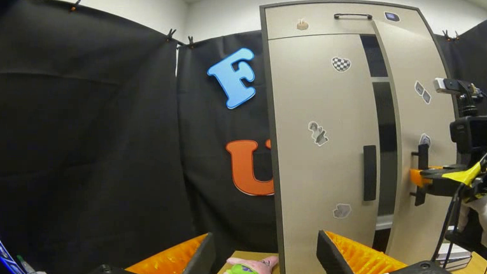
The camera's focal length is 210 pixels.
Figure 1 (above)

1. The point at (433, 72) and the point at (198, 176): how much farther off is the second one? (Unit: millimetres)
Something like 659 millimetres.
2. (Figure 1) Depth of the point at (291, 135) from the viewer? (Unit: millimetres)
It's about 445 millimetres away.
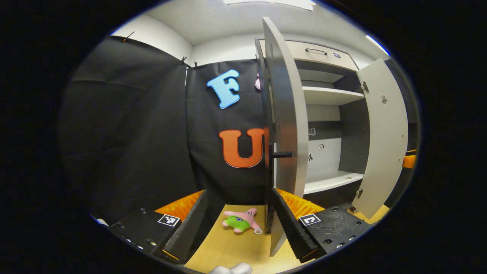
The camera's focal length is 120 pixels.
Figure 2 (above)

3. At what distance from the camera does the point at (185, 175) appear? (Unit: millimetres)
The depth is 709 millimetres.
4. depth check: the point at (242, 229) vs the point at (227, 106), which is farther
The farther one is the point at (227, 106).
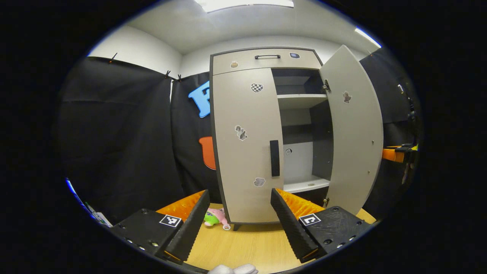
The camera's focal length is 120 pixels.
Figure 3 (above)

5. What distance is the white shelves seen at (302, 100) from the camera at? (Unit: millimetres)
Looks like 463 millimetres.
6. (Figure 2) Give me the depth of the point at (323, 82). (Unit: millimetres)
Roughly 527 millimetres from the viewpoint.
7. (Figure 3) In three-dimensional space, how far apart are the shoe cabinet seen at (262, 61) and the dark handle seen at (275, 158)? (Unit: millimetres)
Around 450 millimetres, point to point.
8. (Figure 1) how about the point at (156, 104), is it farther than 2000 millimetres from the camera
no
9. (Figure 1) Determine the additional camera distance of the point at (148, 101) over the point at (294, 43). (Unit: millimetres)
Around 353 millimetres deeper.
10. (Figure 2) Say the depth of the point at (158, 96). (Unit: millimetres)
Roughly 532 millimetres from the viewpoint.
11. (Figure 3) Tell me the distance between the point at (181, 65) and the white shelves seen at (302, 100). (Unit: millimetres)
approx 1538 millimetres
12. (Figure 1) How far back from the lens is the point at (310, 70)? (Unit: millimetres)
Around 437 millimetres.
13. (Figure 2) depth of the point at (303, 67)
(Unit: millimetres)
Approximately 376 millimetres.
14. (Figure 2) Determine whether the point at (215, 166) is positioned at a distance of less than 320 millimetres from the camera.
no
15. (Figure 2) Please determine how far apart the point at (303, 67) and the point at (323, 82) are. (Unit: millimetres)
It's about 271 millimetres.
